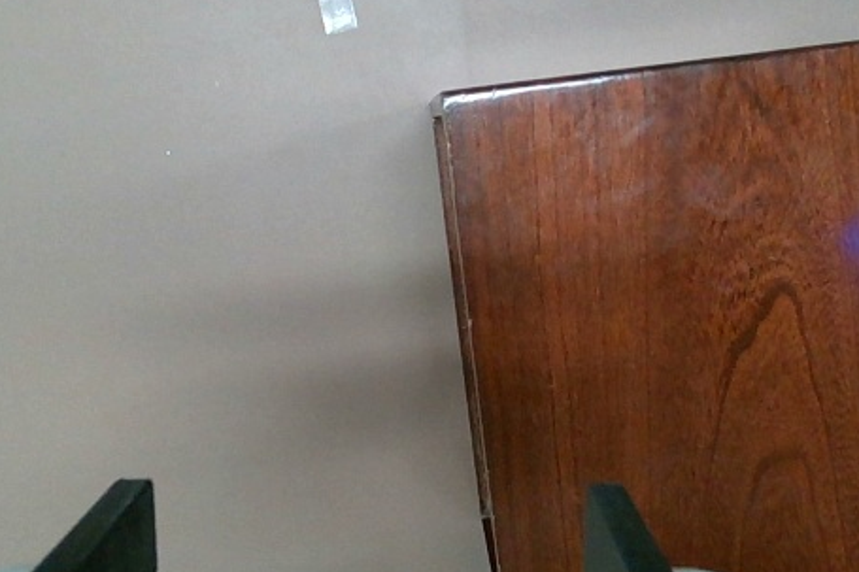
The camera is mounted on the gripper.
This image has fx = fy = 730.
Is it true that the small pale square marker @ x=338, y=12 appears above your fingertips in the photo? Yes.
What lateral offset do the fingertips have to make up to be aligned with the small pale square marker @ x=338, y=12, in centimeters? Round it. It comes to 5 cm left.
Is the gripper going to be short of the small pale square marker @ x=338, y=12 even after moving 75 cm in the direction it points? no
